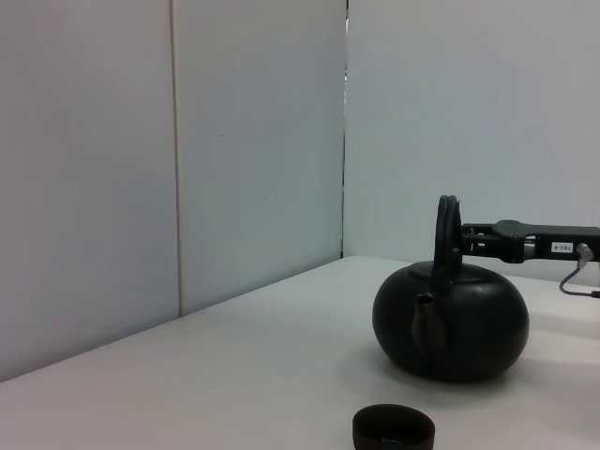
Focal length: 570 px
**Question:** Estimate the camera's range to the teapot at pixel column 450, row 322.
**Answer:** Roughly 18.1 inches

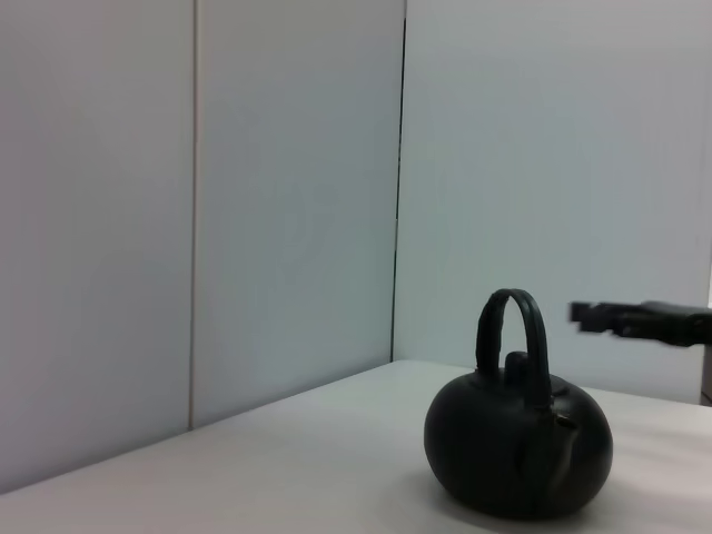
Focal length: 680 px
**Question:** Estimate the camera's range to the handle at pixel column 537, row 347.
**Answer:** Roughly 18.3 inches

